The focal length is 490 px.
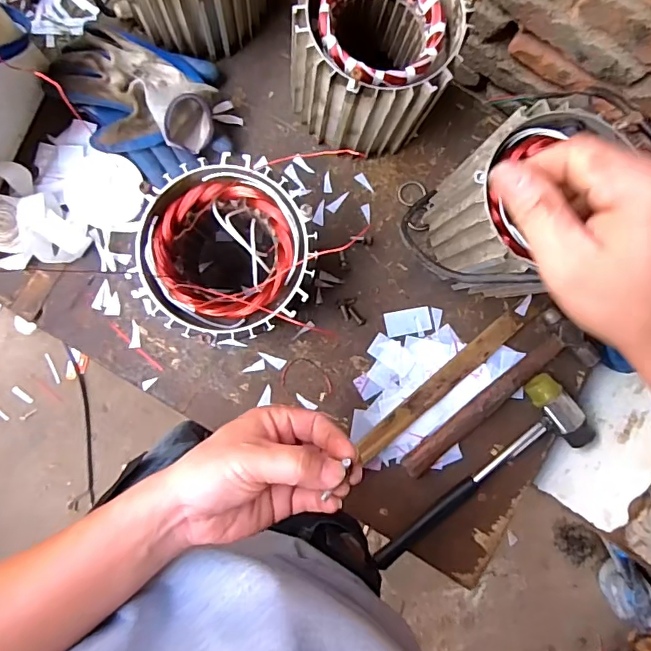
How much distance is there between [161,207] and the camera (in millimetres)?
358

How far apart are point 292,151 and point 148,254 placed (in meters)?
0.221

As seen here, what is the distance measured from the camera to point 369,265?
1.688 feet

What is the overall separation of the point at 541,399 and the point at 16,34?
1.955 feet

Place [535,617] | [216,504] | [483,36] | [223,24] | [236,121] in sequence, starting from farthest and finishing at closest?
[535,617] > [483,36] > [236,121] > [223,24] > [216,504]

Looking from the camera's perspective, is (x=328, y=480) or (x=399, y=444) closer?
(x=328, y=480)

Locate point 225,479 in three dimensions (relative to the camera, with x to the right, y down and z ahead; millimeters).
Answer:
(-60, 90, 299)

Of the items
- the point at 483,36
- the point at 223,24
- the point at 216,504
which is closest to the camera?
the point at 216,504

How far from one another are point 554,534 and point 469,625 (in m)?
0.281

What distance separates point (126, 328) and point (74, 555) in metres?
0.234

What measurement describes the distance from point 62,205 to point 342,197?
28.1cm

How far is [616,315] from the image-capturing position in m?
0.220

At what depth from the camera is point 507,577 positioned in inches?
46.00

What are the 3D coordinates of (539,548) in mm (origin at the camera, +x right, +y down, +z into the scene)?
(492, 506, 1179)

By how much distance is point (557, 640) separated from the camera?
3.792 feet

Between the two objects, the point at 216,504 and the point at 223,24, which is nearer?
the point at 216,504

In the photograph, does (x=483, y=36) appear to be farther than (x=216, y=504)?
Yes

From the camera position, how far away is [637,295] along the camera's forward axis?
211 mm

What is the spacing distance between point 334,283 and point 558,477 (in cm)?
30.5

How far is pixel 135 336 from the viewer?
0.485 m

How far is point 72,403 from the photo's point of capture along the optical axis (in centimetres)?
118.7

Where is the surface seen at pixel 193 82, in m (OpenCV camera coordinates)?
(-0.131, -0.241, 0.458)

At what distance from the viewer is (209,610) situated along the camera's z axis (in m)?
0.321
